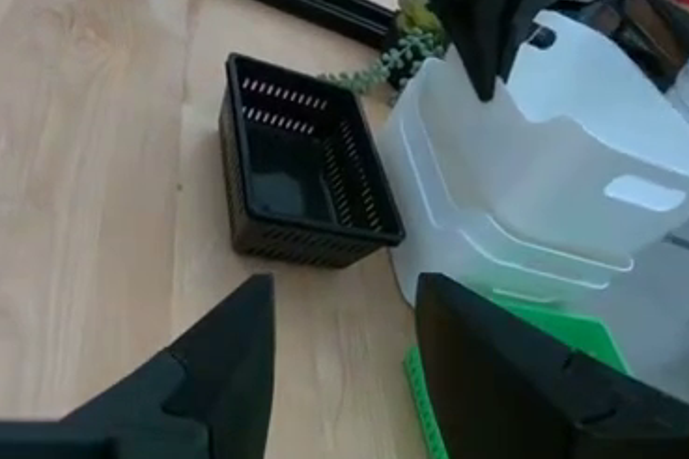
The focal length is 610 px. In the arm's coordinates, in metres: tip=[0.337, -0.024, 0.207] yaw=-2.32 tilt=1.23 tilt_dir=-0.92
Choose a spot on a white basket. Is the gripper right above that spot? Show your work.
White basket: at (579, 159)
Where the gripper would land: below the picture
Error right in the picture ≈ 0.193 m
Error up in the picture ≈ 0.197 m
Picture right, in the arm's axes = (cos(yaw), sin(yaw)) = (cos(-2.32), sin(-2.32)) = (-0.681, -0.732)
Picture up, in the arm's axes = (-sin(yaw), cos(yaw)) = (0.732, -0.681)
Move = error right · picture right + error up · picture up = 0.193 · (-0.681, -0.732) + 0.197 · (0.732, -0.681) = (0.013, -0.275) m
New position = tip + move = (0.337, -0.024) + (0.013, -0.275) = (0.350, -0.299) m
Distance to move = √(0.013² + (-0.275)²) = 0.275 m
Lined up (within 0.02 m)? 0.275 ≥ 0.02, so no
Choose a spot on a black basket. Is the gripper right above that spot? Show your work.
Black basket: at (307, 170)
Where the gripper would land: below the picture
Error right in the picture ≈ 0.098 m
Error up in the picture ≈ 0.296 m
Picture right, in the arm's axes = (cos(yaw), sin(yaw)) = (cos(-2.32), sin(-2.32)) = (-0.681, -0.732)
Picture up, in the arm's axes = (-sin(yaw), cos(yaw)) = (0.732, -0.681)
Move = error right · picture right + error up · picture up = 0.098 · (-0.681, -0.732) + 0.296 · (0.732, -0.681) = (0.150, -0.273) m
New position = tip + move = (0.337, -0.024) + (0.150, -0.273) = (0.487, -0.297) m
Distance to move = √(0.150² + (-0.273)²) = 0.311 m
Lined up (within 0.02 m)? 0.311 ≥ 0.02, so no
